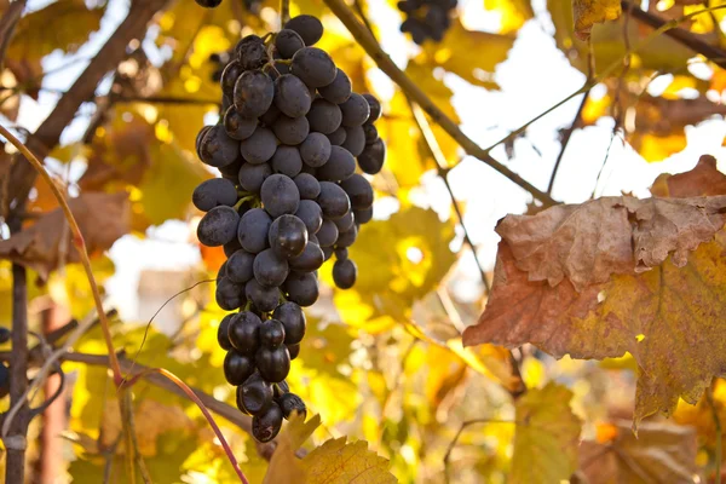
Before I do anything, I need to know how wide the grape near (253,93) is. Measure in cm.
2.0 cm
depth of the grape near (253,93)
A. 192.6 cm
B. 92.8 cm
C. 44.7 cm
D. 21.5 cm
C. 44.7 cm
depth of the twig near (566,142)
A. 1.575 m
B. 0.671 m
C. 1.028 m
B. 0.671 m
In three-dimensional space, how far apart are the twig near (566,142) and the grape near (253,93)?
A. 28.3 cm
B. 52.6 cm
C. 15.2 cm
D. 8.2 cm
A. 28.3 cm
